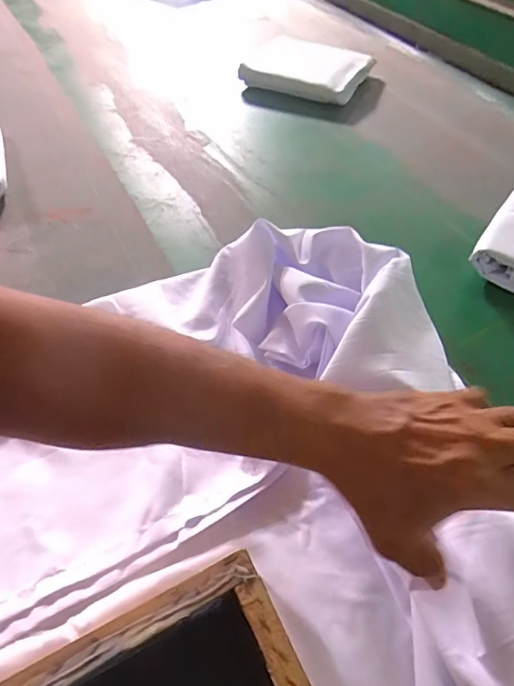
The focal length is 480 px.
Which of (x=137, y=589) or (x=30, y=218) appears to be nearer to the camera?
(x=137, y=589)

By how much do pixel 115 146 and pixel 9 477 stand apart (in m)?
0.642

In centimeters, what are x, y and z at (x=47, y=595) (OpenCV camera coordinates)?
(-17.1, 20.6, 39.4)

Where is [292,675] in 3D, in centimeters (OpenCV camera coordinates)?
(2.4, 22.8, 33.1)

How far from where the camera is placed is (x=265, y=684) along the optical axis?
0.358 meters

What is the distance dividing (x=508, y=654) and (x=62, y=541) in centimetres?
35.5

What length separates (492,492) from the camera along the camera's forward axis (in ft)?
0.942

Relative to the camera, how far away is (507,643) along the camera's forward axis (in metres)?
0.312

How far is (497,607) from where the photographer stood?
0.324 m

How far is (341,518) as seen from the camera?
439 mm

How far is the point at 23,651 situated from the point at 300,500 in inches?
9.90

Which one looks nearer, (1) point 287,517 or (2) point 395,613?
(2) point 395,613

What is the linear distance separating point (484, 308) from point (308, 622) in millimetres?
433

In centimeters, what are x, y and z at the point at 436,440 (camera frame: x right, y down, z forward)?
(10.7, 5.8, 28.8)

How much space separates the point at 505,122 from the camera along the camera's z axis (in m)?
0.897

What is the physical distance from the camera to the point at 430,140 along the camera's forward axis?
81.0 centimetres

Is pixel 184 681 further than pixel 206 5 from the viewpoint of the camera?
No

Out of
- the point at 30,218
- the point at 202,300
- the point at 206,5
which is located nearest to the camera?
the point at 202,300

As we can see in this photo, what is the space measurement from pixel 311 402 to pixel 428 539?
0.115 meters

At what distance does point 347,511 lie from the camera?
444 mm

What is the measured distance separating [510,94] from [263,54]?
1.772ft

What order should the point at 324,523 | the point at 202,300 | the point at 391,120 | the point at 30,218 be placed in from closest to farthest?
the point at 324,523 < the point at 202,300 < the point at 30,218 < the point at 391,120

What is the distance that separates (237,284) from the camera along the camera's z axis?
23.81 inches
